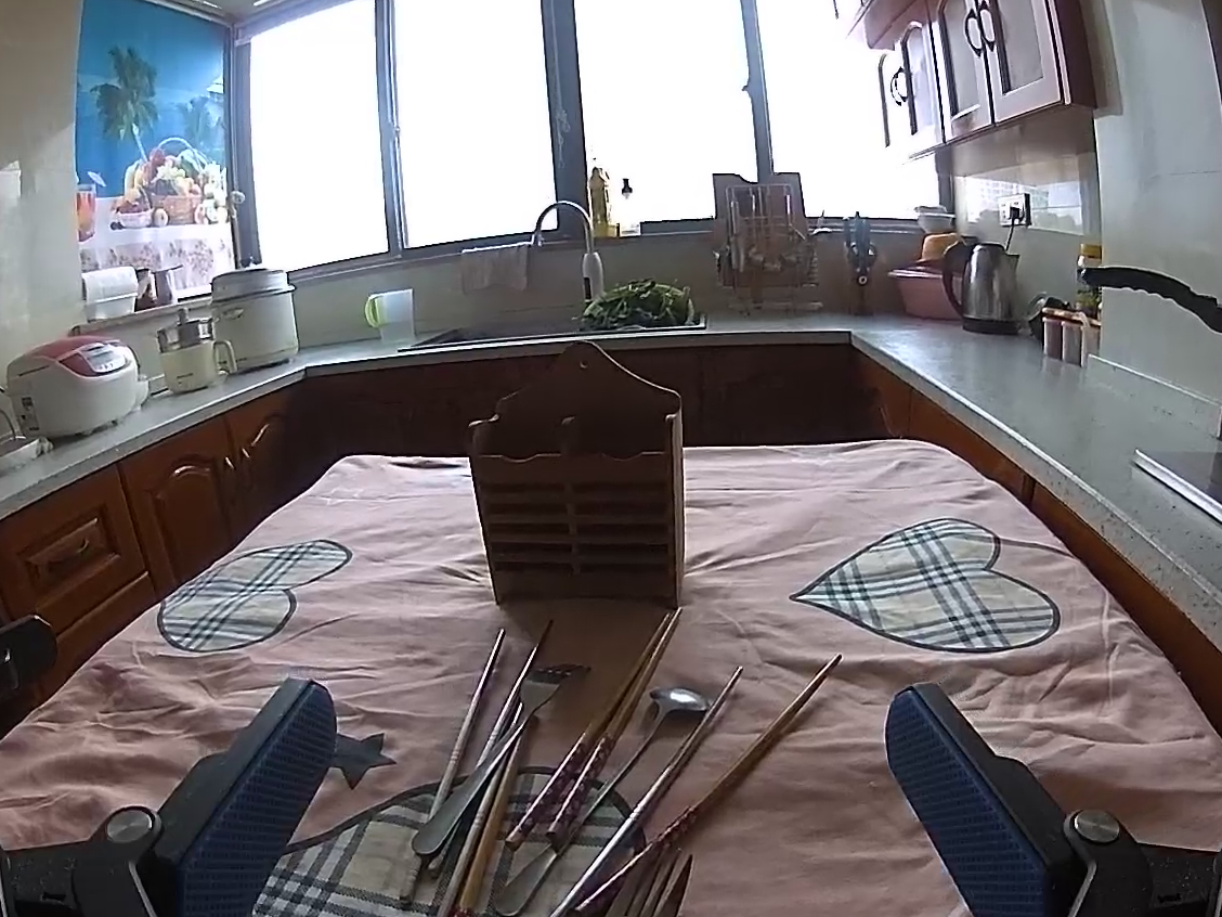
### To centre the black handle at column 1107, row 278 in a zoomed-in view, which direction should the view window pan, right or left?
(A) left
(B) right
(B) right

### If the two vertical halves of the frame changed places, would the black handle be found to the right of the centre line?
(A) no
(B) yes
(A) no

